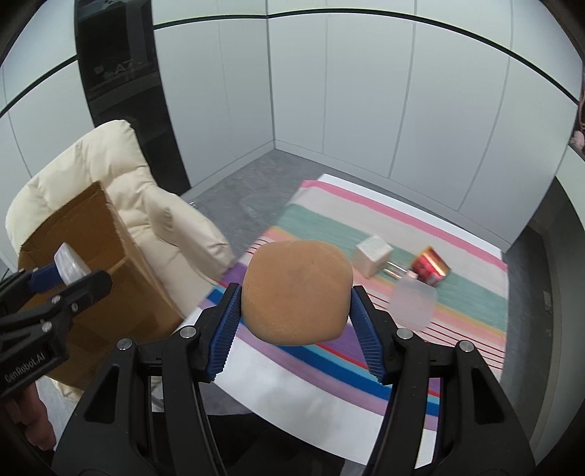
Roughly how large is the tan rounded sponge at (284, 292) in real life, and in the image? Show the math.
Actual span: about 5.6 cm
Edge pixels: (242, 292), (350, 292)
Span in pixels = 350 - 242 = 108 px
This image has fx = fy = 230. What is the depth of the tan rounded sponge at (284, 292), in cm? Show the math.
Depth = focal length * actual span / span in pixels = 230 * 5.6 / 108 = 11.9 cm
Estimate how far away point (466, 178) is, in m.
0.905
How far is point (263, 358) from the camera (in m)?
0.293
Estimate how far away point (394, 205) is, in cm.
51.7
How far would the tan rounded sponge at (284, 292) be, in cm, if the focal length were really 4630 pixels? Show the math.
Depth = focal length * actual span / span in pixels = 4630 * 5.6 / 108 = 240.1 cm
